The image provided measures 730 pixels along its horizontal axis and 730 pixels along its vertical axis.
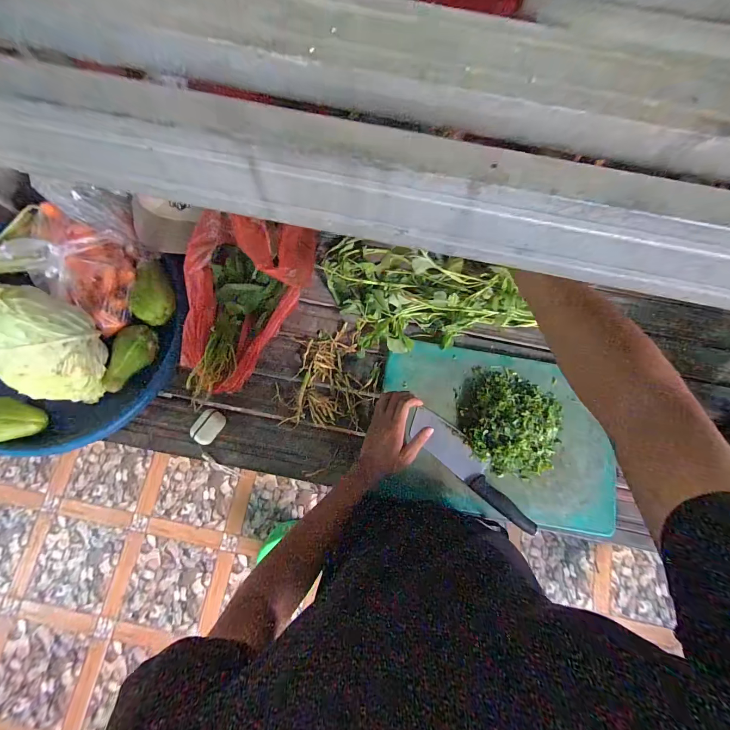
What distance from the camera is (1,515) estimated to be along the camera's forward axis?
138.9 centimetres

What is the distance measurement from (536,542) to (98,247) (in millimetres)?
1920

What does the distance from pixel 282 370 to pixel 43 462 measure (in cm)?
154.5

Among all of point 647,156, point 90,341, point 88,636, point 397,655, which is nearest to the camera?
point 647,156

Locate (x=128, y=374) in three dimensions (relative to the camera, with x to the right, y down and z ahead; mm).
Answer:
(-425, 17, 580)

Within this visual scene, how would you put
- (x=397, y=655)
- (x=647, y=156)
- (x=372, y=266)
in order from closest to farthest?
1. (x=647, y=156)
2. (x=397, y=655)
3. (x=372, y=266)

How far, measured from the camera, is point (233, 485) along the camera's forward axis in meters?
1.444

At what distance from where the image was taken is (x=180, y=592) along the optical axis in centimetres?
136.4

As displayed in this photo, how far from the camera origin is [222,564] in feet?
4.533

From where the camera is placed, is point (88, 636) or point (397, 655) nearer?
point (397, 655)

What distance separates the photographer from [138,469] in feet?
4.708

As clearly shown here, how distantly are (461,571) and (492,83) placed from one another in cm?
55.7

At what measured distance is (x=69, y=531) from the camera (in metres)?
1.377

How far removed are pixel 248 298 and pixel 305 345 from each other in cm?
13.6

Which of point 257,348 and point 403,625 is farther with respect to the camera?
point 257,348

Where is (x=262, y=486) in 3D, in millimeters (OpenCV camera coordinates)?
(-461, 544, 1451)

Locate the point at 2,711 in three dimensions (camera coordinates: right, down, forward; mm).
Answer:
(-1396, 1337, 1245)

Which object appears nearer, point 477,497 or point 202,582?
point 477,497

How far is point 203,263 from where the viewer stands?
0.549 m

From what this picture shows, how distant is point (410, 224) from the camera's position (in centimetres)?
23.2

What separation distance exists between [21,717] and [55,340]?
5.898ft

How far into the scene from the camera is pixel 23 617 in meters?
1.313

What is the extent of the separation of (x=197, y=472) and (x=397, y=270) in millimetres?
1318
